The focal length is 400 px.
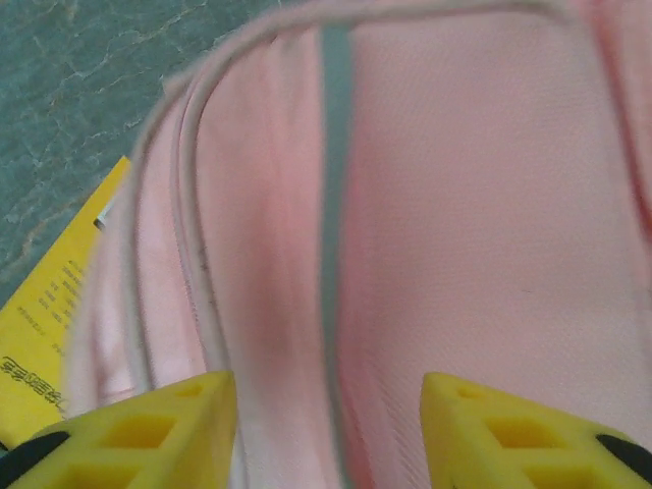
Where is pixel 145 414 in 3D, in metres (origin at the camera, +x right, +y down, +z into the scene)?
(-0.033, 0.031, 0.071)

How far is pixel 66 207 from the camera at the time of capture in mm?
310

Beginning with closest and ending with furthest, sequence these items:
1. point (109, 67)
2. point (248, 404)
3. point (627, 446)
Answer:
point (627, 446) < point (248, 404) < point (109, 67)

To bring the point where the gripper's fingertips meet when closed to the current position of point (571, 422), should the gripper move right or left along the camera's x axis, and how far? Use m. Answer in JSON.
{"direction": "right", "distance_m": 0.041}

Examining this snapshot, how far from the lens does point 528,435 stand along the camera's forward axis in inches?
2.80

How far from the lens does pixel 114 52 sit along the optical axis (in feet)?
1.059

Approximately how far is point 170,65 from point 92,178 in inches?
4.27

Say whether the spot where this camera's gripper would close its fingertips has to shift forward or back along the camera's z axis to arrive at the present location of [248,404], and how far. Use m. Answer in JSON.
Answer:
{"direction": "forward", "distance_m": 0.095}

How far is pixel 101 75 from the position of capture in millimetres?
322

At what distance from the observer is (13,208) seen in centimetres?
31.7

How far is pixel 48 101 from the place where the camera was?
32.6cm

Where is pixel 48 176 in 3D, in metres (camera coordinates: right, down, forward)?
(-0.226, -0.052, 0.316)

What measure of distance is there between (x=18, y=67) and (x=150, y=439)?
395mm

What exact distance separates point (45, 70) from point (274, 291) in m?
0.303

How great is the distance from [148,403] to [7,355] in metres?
0.295

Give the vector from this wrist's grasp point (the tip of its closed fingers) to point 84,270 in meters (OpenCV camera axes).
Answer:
(-0.178, -0.014, 0.192)

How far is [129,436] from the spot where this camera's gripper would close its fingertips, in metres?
0.043

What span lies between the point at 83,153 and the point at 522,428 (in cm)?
35.1

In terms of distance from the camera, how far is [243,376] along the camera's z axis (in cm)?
18.9

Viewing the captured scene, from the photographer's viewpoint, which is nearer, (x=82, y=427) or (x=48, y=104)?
(x=82, y=427)

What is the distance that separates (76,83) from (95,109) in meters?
0.031

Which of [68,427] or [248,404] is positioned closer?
[68,427]

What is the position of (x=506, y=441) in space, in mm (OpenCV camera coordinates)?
(32, 36, 71)

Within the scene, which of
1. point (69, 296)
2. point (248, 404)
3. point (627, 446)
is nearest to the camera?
point (627, 446)

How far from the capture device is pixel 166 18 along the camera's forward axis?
31.9 centimetres

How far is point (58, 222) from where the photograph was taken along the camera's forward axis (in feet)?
1.015

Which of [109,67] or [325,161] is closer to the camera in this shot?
[325,161]
